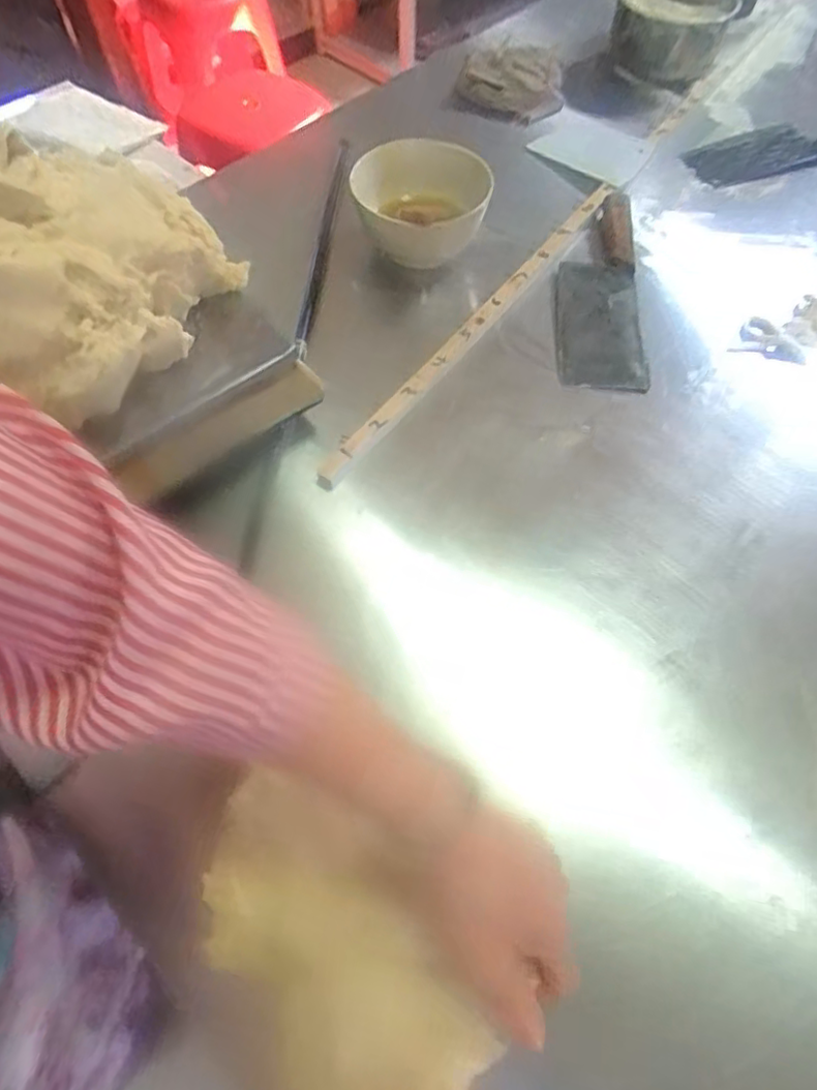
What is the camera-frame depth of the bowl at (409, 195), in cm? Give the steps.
Edges: (348, 186), (494, 186)
Actual span across the view ≈ 15.7 cm
Span in the image = 494 - 348 = 146 px
Focal length ≈ 640 px
Distance from the camera = focal length * actual span / span in the image = 640 * 15.7 / 146 = 68.8 cm
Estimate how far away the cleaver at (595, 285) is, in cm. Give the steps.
Edges: (613, 190), (636, 394)
Actual span across the view ≈ 21.8 cm
Span in the image = sqrt((636 - 613)^2 + (394 - 190)^2) = 205 px
Distance from the camera = focal length * actual span / span in the image = 640 * 21.8 / 205 = 68.1 cm
